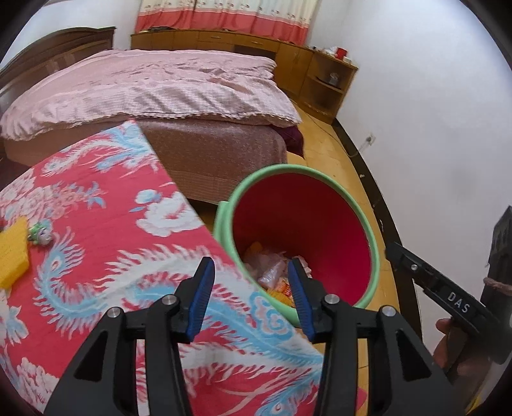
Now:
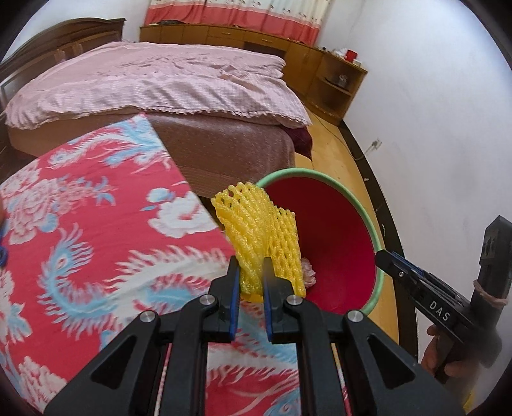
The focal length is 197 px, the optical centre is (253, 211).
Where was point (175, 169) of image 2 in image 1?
[162, 170]
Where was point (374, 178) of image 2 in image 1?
[370, 174]
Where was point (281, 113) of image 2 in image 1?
[270, 112]
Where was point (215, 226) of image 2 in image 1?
[201, 224]
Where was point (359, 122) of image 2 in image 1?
[352, 119]
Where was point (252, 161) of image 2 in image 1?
[243, 162]
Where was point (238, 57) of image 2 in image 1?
[227, 60]
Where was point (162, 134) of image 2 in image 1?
[153, 139]
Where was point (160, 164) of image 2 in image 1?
[148, 167]
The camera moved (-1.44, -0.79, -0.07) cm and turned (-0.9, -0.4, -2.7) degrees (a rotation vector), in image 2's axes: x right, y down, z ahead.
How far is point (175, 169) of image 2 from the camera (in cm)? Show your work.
In image 1: (162, 170)
Lens distortion: too large to triangulate
Depth by eye: about 24.2 cm
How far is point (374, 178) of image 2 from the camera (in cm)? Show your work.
In image 1: (370, 174)
Lens distortion: too large to triangulate
Depth by eye: about 129.9 cm
